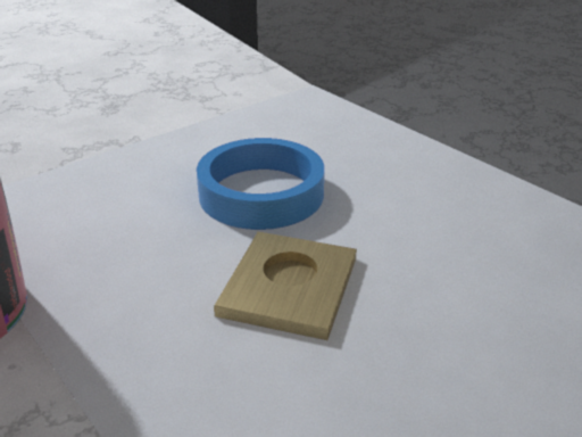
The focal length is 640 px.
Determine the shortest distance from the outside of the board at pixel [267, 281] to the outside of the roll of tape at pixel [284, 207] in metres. 0.014
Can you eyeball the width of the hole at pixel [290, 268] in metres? 0.034
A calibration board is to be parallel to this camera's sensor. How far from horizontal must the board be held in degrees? 56
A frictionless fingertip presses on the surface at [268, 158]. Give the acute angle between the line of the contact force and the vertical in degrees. 90
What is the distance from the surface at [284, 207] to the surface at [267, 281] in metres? 0.072
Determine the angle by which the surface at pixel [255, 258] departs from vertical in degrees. 90
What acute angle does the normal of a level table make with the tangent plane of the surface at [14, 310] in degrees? 4
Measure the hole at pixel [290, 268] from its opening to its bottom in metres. 0.007
